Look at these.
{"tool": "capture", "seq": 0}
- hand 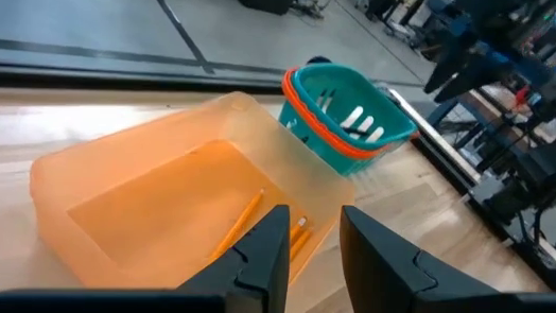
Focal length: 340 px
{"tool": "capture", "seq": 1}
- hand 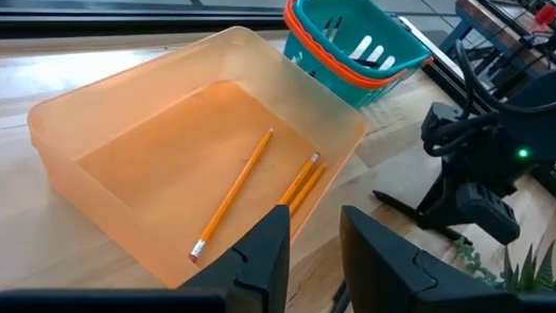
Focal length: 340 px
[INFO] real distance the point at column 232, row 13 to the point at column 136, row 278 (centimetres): 39.3
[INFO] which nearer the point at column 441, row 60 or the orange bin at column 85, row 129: orange bin at column 85, row 129
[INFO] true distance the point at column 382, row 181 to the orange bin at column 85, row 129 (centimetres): 32.9
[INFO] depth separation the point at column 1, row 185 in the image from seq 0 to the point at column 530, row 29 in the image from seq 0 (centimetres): 4.3
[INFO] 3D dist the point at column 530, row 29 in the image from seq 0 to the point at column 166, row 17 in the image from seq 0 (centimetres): 261.0
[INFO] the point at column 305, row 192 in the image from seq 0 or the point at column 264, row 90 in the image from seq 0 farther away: point at column 264, row 90 in the image from seq 0
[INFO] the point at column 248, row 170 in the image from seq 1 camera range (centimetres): 34.6
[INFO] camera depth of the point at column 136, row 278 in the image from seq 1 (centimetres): 24.5
